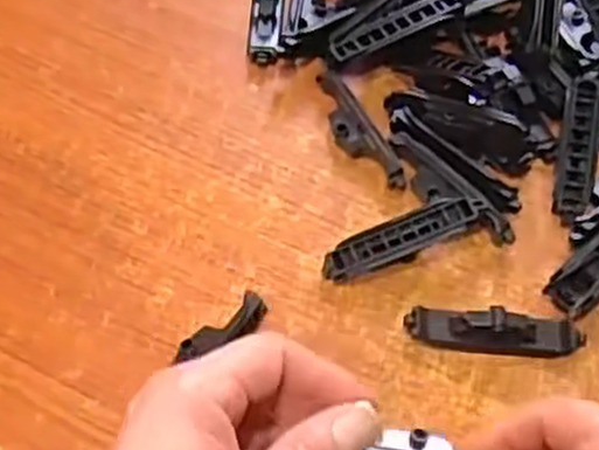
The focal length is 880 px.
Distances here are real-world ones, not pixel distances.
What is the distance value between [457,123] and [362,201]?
64 millimetres

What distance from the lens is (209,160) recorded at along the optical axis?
466mm

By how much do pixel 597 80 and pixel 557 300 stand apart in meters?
0.124

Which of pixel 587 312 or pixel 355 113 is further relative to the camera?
pixel 355 113

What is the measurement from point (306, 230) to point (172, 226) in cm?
6.8

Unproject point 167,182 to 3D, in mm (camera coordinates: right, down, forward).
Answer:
(-69, -22, 457)

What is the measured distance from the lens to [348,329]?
1.370 ft

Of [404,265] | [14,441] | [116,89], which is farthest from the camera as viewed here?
[116,89]

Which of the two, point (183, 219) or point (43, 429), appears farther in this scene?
point (183, 219)

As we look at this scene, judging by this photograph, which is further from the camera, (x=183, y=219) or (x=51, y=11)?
(x=51, y=11)

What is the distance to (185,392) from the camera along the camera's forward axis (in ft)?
0.973

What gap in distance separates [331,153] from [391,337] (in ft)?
0.362

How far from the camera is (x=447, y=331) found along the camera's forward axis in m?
0.411

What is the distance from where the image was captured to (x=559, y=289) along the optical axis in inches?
16.62

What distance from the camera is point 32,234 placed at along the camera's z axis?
17.23 inches

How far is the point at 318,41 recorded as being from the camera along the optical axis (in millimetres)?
501

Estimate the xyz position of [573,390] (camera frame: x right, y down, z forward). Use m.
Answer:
(0.125, 0.076, 0.404)

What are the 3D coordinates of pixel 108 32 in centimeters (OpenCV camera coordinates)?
(-11.1, -11.2, 51.3)

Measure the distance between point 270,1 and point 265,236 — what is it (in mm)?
150

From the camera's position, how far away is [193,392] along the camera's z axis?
297 millimetres

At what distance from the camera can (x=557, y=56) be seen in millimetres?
492

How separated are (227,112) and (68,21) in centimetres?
11.6

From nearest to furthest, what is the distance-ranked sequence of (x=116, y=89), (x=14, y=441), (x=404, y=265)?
(x=14, y=441) < (x=404, y=265) < (x=116, y=89)
